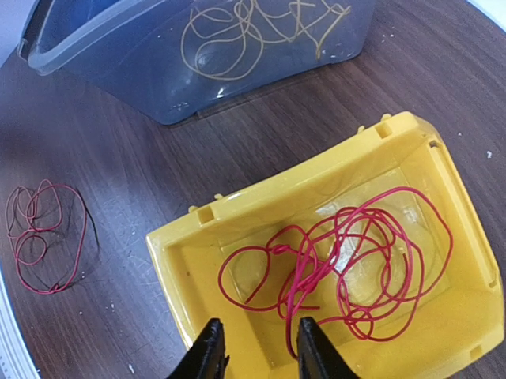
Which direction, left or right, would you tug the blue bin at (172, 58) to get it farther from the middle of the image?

left

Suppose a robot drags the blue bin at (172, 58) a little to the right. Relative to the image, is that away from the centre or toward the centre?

toward the centre

